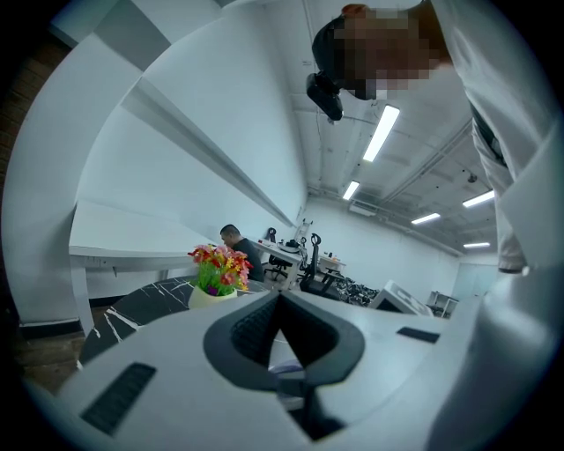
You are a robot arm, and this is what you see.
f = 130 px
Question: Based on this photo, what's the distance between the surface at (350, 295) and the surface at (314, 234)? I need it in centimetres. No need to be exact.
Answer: 237

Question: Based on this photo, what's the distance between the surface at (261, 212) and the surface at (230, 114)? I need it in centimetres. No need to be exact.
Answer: 162

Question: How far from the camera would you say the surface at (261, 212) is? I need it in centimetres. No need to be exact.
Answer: 235

